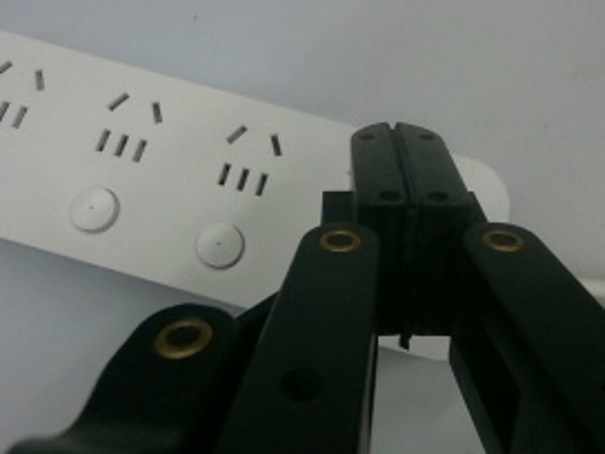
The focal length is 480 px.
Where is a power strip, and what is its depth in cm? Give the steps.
Pixel: (101, 161)
Opposite edges: (91, 260), (142, 71)
Size in the image = √((142 − 91)² + (260 − 71)²) = 196 px
Actual size ≈ 6.7 cm
Depth = focal length × actual size / size in the image = 480 × 6.7 / 196 = 16.4 cm
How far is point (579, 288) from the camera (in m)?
0.067
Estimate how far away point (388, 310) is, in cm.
8.9
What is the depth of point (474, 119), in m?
0.204
